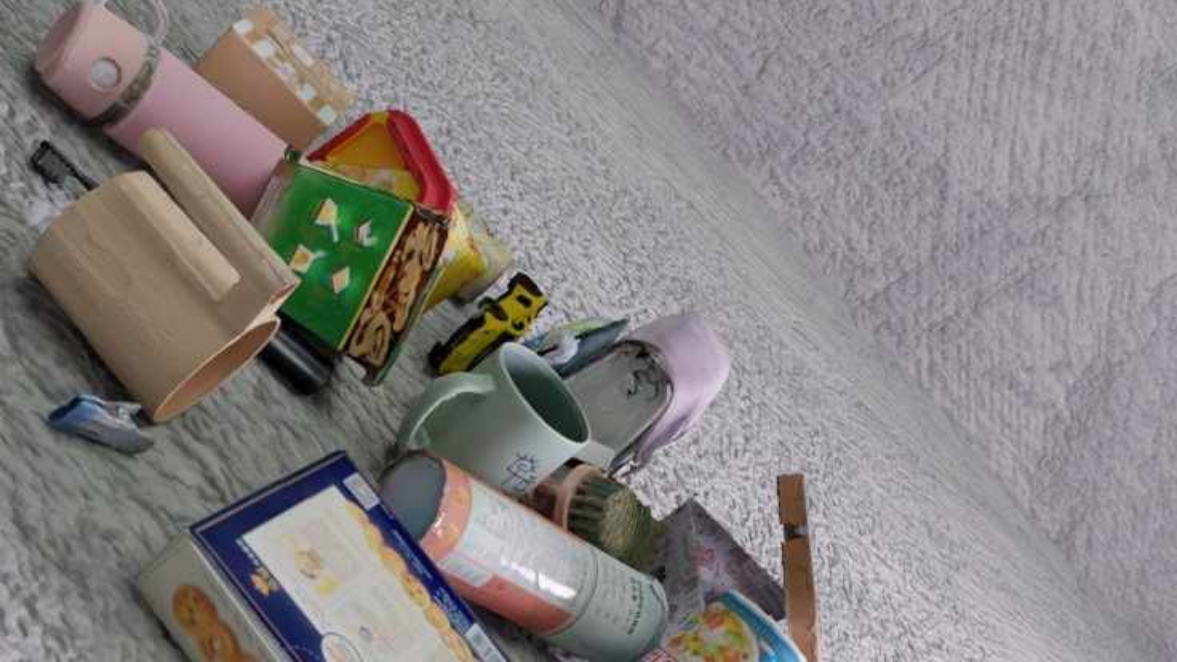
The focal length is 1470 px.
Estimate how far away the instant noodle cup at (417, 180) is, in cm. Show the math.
Edges: (347, 125), (470, 282)
Physical size parallel to the image plane ≈ 14.5 cm
Size in the image = √((470 - 347)² + (282 - 125)²) = 199 px
Depth = focal length · physical size / size in the image = 1470 · 14.5 / 199 = 107.1 cm
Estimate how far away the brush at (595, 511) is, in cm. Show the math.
Edges: (527, 494), (657, 572)
Physical size parallel to the image plane ≈ 10.5 cm
Size in the image = √((657 - 527)² + (572 - 494)²) = 152 px
Depth = focal length · physical size / size in the image = 1470 · 10.5 / 152 = 101.5 cm
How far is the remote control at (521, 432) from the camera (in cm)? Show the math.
Edges: (406, 450), (611, 450)
Physical size parallel to the image plane ≈ 14.2 cm
Size in the image = 611 - 406 = 205 px
Depth = focal length · physical size / size in the image = 1470 · 14.2 / 205 = 101.8 cm
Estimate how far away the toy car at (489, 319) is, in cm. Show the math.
Edges: (433, 371), (539, 287)
Physical size parallel to the image plane ≈ 10.4 cm
Size in the image = √((539 - 433)² + (371 - 287)²) = 135 px
Depth = focal length · physical size / size in the image = 1470 · 10.4 / 135 = 113.2 cm
